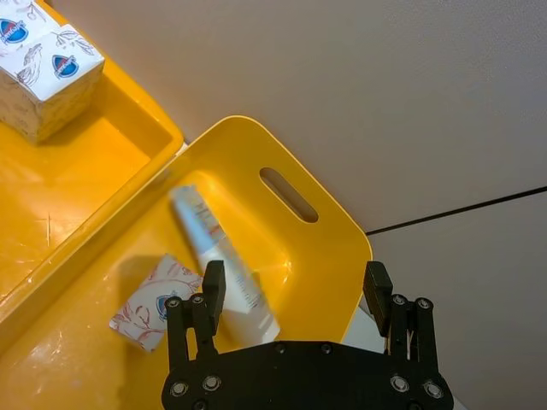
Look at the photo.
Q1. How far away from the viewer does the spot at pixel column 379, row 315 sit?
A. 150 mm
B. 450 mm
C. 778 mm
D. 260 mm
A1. A

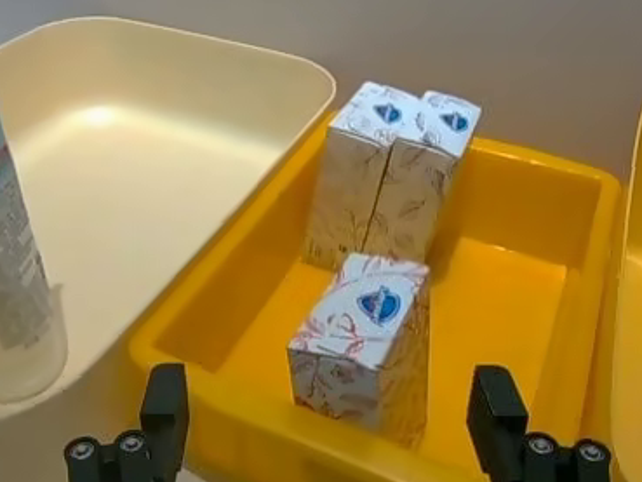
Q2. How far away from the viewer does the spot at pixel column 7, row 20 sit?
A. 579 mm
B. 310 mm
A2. A

